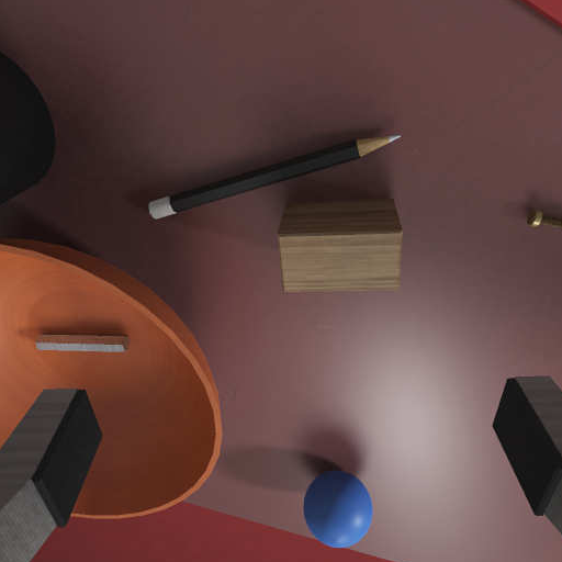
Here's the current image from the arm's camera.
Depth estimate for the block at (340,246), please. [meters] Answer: About 0.174 meters
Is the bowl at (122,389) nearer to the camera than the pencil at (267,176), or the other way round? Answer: The pencil
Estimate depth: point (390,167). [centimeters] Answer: About 19.2 centimeters
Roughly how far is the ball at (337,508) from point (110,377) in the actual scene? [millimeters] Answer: About 154 millimeters
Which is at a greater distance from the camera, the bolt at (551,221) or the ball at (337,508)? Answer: The ball
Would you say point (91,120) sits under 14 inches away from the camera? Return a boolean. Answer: True
